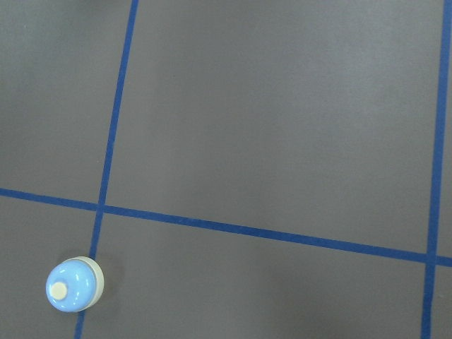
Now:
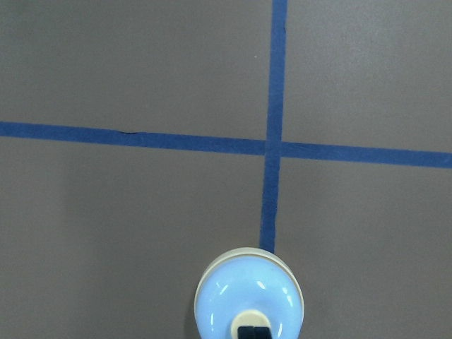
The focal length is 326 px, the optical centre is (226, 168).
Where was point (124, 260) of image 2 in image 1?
[35, 256]
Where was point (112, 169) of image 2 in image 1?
[35, 211]
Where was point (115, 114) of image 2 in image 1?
[39, 183]
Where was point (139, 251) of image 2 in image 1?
[43, 252]
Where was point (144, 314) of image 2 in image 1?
[41, 283]
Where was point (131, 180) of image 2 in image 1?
[43, 217]
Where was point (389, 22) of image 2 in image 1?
[170, 144]
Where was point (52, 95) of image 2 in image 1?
[12, 172]
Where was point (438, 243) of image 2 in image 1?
[181, 260]
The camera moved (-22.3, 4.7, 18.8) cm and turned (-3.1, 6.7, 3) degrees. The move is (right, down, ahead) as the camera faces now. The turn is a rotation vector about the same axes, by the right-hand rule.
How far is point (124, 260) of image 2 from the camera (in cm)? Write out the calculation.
Match in image 1: (35, 256)
Lens distortion: small
With the camera's turn undone = (35, 256) rotated by (3.1, -6.7, -3) degrees = (-12, 255)
Disparity in x = -12 − 124 = -136 px
Pixels from centre = -12 − 226 = -238 px
Depth = (focal length × move right − pixels from centre × move ahead) ÷ disparity = (326 × (-22.3) − (-238) × 18.8) ÷ (-136) = (-7269.8 − (-4474.4)) ÷ (-136) = -2795.4 ÷ (-136) = 20.6 cm
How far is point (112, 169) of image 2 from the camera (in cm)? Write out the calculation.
Match in image 1: (35, 211)
Lens distortion: small
With the camera's turn undone = (35, 211) rotated by (3.1, -6.7, -3) degrees = (-16, 208)
Disparity in x = -16 − 112 = -128 px
Pixels from centre = -16 − 226 = -242 px
Depth = (focal length × move right − pixels from centre × move ahead) ÷ disparity = (326 × (-22.3) − (-242) × 18.8) ÷ (-128) = (-7269.8 − (-4549.6)) ÷ (-128) = -2720.2 ÷ (-128) = 21.3 cm
